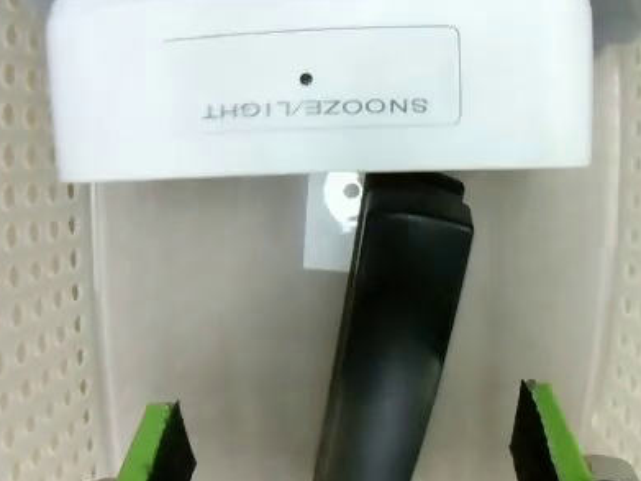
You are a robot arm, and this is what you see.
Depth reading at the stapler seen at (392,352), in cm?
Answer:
16.4 cm
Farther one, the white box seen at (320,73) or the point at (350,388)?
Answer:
the point at (350,388)
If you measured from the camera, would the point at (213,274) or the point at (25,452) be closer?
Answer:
the point at (25,452)
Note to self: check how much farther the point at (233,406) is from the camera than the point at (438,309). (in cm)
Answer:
5.5 cm
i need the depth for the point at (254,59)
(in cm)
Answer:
12.3 cm
